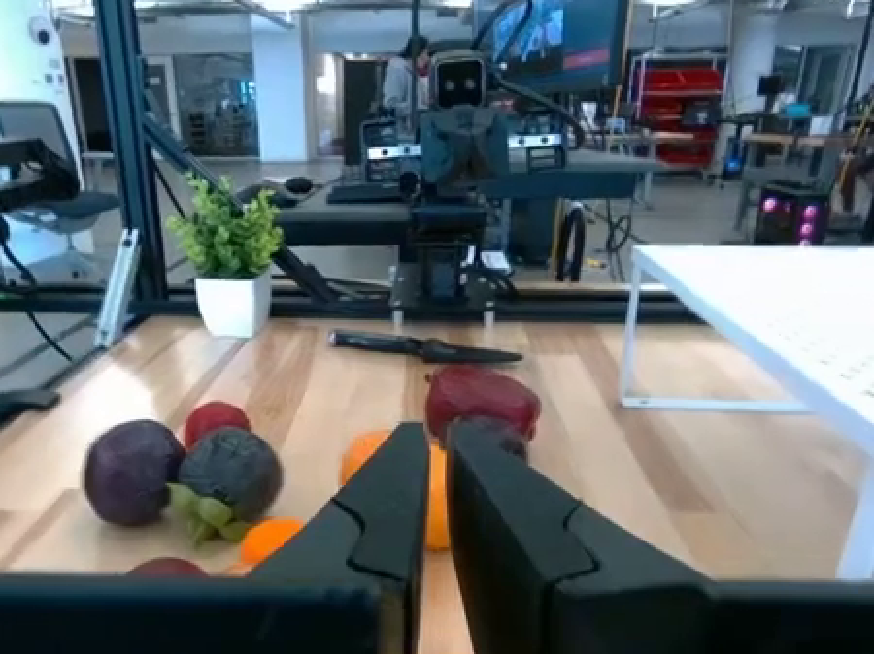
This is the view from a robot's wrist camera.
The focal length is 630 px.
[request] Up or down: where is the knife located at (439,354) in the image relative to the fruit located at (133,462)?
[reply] up
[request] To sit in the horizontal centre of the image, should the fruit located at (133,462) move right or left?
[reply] right
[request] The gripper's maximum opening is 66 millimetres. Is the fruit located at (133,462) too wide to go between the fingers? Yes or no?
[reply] No.
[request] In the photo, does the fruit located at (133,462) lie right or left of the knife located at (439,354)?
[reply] left
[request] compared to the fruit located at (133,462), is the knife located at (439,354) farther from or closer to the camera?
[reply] farther
